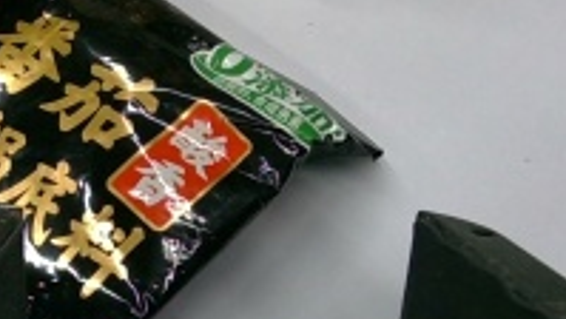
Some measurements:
the depth at point (x=556, y=86)? No need to be exact. -> Maybe 221 mm.
Tell me the distance from the viewpoint to the packet seen at (x=24, y=129). No need to be exact. -> Its depth is about 138 mm.
At what distance from the camera does point (x=49, y=246) appear? No need to be exact. -> Looks like 124 mm.
Depth estimate for point (x=396, y=246), please. No need to be exact. -> Point (x=396, y=246) sits about 171 mm away.
